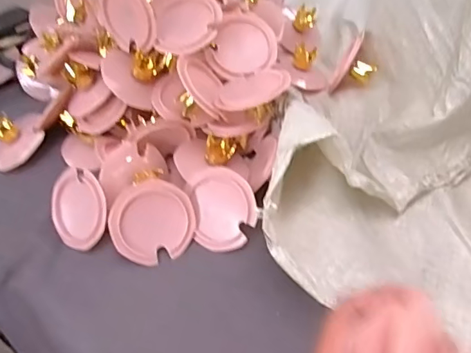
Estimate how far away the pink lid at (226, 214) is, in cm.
44.2
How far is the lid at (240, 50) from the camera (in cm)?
50.0
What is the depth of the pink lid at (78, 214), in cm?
45.0
